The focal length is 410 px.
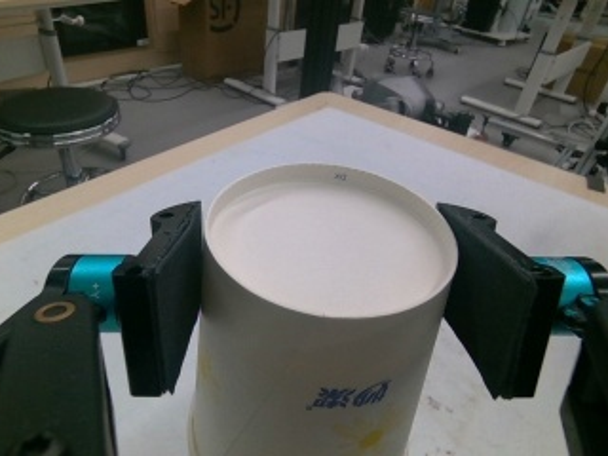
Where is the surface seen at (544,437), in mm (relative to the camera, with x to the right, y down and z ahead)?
(147, 128, 259)

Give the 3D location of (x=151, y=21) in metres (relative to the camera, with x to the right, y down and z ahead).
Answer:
(-0.949, -1.279, 2.493)

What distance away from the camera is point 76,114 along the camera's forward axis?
1026 mm

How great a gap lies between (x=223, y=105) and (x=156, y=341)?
2324 millimetres

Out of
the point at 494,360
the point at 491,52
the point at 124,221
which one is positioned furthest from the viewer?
the point at 491,52

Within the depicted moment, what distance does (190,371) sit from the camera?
266 millimetres

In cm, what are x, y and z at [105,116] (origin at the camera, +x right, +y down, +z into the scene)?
(-52.3, -29.3, 105.5)

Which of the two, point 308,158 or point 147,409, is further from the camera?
point 308,158

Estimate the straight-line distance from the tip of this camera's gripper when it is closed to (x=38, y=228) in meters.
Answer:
0.34

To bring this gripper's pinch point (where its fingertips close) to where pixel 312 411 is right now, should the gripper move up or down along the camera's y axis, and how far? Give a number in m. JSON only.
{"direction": "down", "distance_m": 0.030}

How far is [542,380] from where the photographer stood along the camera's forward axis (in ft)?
0.96

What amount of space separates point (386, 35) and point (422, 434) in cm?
418.3

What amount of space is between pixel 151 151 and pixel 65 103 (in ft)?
2.27

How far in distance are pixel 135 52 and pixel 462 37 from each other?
11.278ft

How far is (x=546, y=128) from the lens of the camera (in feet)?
8.08

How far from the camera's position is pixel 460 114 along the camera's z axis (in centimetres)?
190.2

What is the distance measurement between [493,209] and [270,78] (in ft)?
6.59

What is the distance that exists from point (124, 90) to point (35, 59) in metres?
0.73

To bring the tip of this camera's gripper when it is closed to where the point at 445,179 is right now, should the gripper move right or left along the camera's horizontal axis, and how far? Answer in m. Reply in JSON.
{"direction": "right", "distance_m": 0.169}

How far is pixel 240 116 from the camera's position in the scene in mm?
2146

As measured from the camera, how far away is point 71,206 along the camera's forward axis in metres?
0.39

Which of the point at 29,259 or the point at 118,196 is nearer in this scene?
the point at 29,259

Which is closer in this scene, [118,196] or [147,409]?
[147,409]

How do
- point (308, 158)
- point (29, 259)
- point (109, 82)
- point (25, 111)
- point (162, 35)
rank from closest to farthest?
1. point (29, 259)
2. point (308, 158)
3. point (25, 111)
4. point (109, 82)
5. point (162, 35)

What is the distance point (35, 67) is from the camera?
5.206 ft

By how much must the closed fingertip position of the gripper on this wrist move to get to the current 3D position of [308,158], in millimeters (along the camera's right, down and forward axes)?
(2, -94, 402)

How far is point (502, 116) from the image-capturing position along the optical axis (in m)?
2.53
